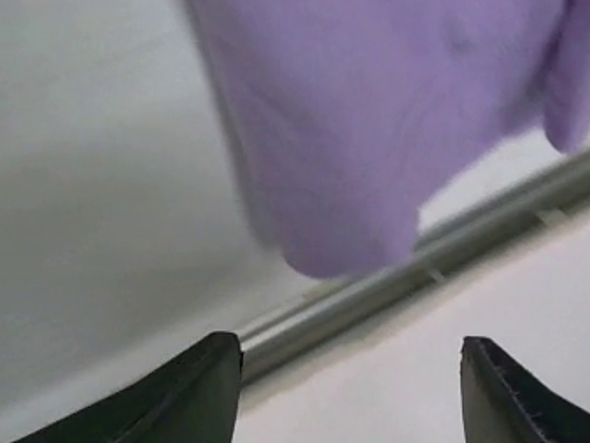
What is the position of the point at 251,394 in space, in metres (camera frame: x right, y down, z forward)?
(-0.014, 0.057, 0.226)

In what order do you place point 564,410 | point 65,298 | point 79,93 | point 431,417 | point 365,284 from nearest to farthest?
point 564,410
point 79,93
point 65,298
point 365,284
point 431,417

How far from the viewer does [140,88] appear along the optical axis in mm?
149

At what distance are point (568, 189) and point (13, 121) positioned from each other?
209 millimetres

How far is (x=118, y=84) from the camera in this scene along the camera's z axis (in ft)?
0.478

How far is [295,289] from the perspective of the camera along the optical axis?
212 mm

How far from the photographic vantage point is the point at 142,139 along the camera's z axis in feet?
0.510

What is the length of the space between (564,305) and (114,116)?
24.5 centimetres

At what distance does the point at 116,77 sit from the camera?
0.145 meters

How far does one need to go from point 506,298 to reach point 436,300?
4.6 cm

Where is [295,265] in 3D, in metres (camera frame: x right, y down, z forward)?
(0.000, 0.013, 0.202)

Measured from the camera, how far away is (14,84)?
0.136 metres

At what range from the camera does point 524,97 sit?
0.700 ft

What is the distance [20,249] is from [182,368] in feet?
0.182

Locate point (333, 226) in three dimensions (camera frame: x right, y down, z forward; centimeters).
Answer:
(1.1, 0.2, 20.0)

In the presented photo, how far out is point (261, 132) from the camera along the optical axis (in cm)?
17.1

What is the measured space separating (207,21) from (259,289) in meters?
0.083

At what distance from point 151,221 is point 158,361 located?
4.8 cm

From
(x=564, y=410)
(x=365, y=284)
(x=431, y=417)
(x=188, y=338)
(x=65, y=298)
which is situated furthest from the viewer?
(x=431, y=417)

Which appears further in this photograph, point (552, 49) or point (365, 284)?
point (365, 284)

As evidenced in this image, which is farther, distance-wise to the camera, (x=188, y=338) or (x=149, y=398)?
(x=188, y=338)

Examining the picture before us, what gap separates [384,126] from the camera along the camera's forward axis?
19.2 cm

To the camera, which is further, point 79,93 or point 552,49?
point 552,49
